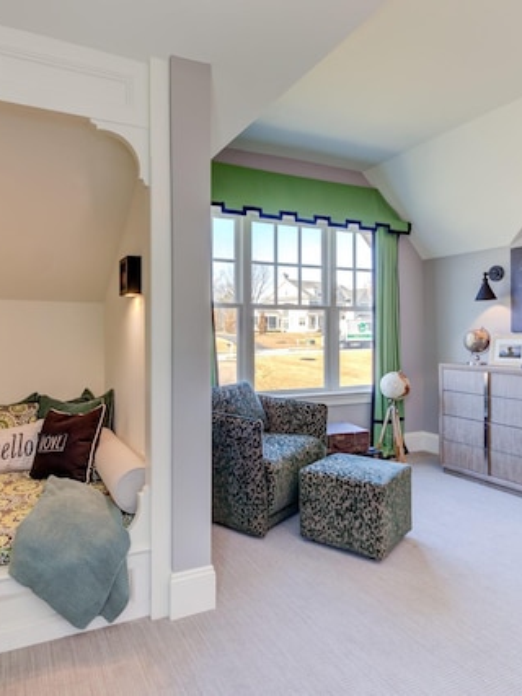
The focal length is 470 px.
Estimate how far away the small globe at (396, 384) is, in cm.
427.3
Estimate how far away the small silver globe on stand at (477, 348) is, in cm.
407.8
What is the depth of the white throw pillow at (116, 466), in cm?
216.2
